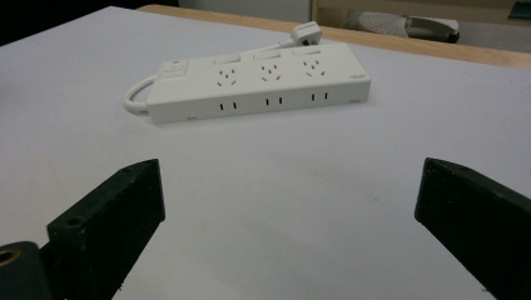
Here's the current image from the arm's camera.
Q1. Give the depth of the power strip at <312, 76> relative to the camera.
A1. 0.263 m

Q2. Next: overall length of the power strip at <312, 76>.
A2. 0.210 m

